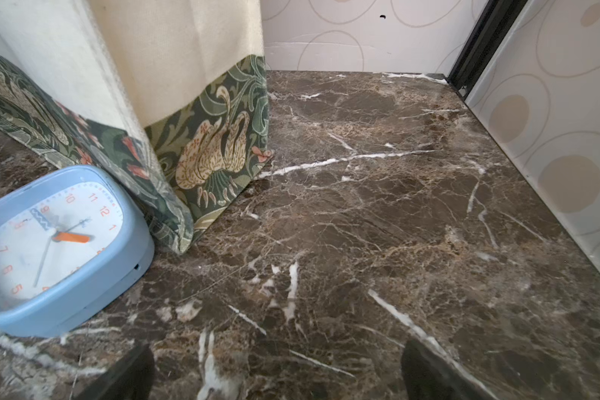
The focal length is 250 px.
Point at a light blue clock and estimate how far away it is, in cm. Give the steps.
Position in the image: (50, 253)
Edge pixels: (14, 191), (80, 323)
Size in the image = √((80 - 14)² + (323 - 191)²) = 148 px
Real size ≈ 9.5 cm
Depth = focal length × real size / size in the image = 250 × 9.5 / 148 = 16.0 cm
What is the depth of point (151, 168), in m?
0.134
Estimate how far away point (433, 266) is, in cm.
19.0
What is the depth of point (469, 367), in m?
0.152
